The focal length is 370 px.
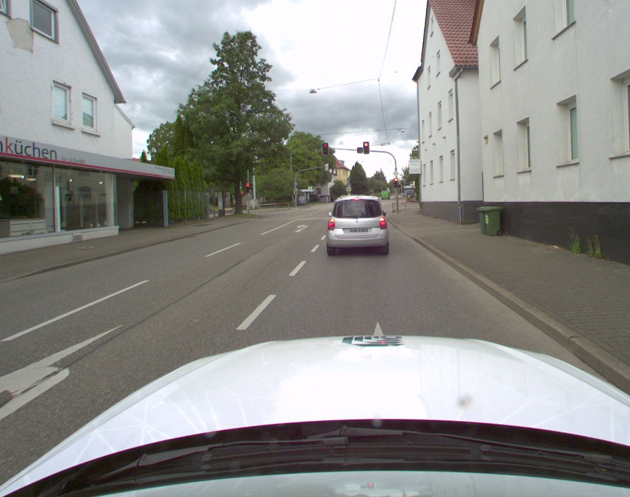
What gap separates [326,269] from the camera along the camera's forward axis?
787 cm

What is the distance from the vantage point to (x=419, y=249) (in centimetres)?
1019

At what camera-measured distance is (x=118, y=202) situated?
22.8 meters

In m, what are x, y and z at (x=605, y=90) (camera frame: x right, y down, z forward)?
(5.55, -2.94, 5.95)

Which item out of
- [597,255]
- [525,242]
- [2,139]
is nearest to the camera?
[597,255]

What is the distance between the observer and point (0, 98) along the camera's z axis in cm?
1238

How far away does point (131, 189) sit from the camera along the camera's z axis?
22796mm

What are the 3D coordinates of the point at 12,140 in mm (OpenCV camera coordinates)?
(-9054, -3338, 12251)

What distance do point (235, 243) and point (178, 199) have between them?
1213 centimetres

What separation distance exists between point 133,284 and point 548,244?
9255mm

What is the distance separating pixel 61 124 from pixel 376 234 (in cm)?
1300

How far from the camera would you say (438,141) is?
1919cm

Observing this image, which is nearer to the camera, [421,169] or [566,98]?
[566,98]

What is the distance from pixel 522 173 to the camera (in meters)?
9.60

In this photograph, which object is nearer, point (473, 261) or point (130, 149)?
point (473, 261)

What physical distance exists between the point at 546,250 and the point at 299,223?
55.3ft

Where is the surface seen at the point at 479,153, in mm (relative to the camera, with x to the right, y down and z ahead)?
(7486, -4187, 15363)

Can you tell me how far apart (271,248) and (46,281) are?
5186 millimetres

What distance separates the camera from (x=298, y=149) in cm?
7255

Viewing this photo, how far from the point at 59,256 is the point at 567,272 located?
530 inches

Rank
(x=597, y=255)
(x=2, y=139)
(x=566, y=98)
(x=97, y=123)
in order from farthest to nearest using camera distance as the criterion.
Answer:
(x=97, y=123), (x=2, y=139), (x=566, y=98), (x=597, y=255)

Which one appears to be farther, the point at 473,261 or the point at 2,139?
the point at 2,139

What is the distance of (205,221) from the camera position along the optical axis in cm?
2756
